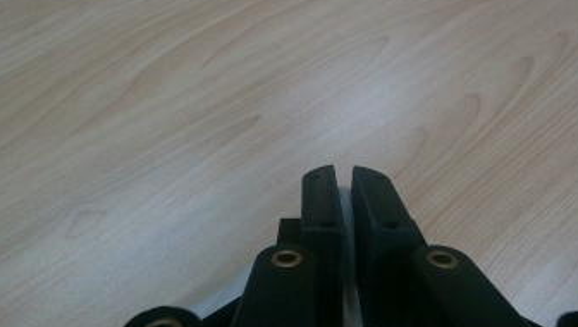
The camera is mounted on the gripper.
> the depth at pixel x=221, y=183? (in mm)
around 196mm
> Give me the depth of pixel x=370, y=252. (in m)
around 0.075m
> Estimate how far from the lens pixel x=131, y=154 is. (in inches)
around 7.9in
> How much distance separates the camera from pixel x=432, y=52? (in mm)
around 229mm
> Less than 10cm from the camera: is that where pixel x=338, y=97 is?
no
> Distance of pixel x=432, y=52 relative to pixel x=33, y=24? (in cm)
around 24.6cm
